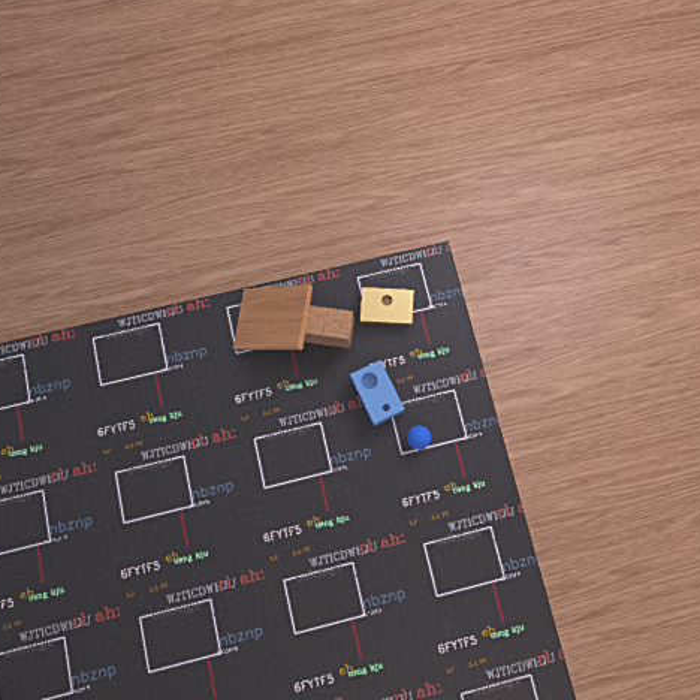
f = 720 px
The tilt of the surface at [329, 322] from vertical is 90°.
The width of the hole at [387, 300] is 1.7 cm.
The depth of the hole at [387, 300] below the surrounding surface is 1.6 cm.
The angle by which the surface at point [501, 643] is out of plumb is 90°.
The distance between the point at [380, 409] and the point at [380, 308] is 15.7 cm.
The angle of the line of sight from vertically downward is 12°.
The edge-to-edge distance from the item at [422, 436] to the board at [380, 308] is 15.5 cm.
